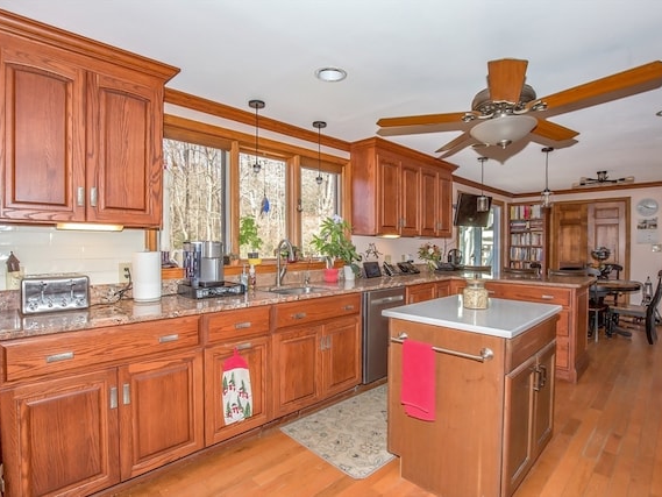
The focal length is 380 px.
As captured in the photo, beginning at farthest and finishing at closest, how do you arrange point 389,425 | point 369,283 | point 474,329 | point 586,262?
point 586,262 → point 369,283 → point 389,425 → point 474,329

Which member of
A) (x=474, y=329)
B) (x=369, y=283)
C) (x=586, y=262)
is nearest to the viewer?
(x=474, y=329)

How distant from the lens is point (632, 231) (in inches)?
250

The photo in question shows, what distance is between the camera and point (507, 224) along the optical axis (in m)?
7.42

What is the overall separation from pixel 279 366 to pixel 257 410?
0.99 ft

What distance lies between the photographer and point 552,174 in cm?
544

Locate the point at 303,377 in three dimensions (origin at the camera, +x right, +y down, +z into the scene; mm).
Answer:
(-199, 926, 2755)

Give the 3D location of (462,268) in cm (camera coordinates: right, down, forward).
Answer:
(180, 27, 522)

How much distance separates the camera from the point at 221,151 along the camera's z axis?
125 inches

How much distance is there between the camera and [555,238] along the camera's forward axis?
7132 millimetres

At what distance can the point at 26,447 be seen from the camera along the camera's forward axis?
1.68m

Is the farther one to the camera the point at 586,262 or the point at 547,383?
the point at 586,262

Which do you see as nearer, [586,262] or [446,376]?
[446,376]

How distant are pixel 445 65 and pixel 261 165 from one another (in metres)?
1.80

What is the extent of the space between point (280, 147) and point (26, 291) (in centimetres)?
220

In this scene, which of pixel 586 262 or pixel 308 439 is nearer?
pixel 308 439

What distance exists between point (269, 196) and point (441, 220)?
7.79ft

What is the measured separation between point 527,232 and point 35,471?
25.1ft

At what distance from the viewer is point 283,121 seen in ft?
11.0

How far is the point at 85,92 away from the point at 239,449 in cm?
225

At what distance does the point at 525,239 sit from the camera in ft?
24.1

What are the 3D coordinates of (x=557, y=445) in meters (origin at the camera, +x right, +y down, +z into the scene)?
(1.47, 1.27, 2.46)

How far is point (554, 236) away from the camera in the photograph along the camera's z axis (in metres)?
7.14
